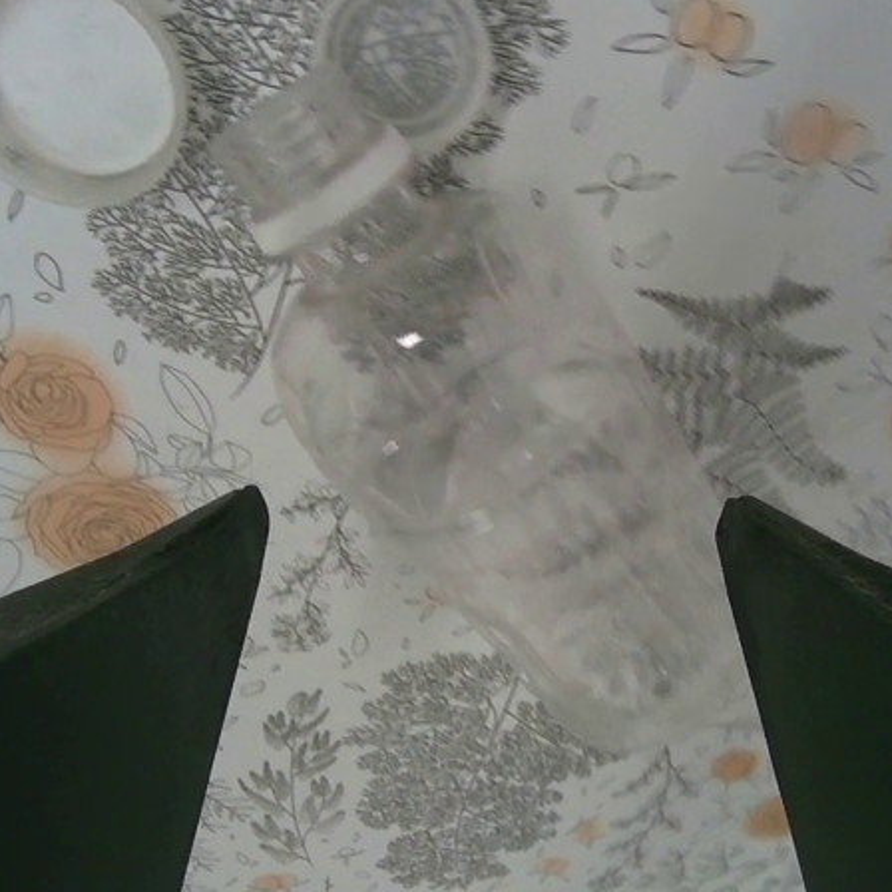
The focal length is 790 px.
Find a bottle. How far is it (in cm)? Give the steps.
Location: (464, 389)
Endpoints: (361, 511), (613, 320)
Size in pixels = √((613 - 361)² + (511 - 320)²) = 316 px
Actual size ≈ 8.4 cm
Depth = focal length · actual size / size in pixels = 790 · 8.4 / 316 = 21.0 cm
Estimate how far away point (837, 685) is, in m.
0.10
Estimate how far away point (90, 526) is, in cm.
20.4
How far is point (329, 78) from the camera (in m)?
0.15
